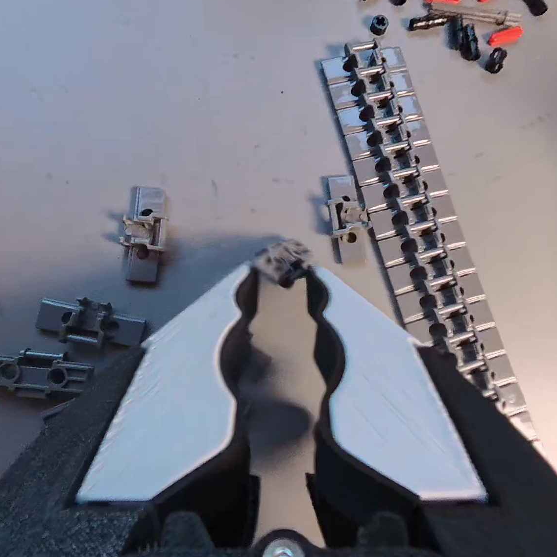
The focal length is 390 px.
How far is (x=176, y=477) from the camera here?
64 millimetres

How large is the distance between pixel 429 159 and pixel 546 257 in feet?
0.223

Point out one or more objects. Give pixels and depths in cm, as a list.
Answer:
- track strip (413, 222): 16.5 cm

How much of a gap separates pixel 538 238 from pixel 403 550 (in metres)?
0.169

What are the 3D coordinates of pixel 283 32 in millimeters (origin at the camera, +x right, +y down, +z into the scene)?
(3, -109, 185)

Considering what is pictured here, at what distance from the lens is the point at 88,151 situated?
0.166 m

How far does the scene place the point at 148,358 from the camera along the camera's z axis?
0.297 ft

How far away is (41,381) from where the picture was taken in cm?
13.9

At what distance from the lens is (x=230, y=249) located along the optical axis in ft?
0.531

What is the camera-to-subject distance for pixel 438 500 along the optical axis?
60 mm

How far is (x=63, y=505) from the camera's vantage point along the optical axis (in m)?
0.060

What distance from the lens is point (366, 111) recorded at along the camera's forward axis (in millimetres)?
176

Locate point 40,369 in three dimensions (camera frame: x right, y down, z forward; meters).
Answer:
(-0.084, 0.033, 0.140)
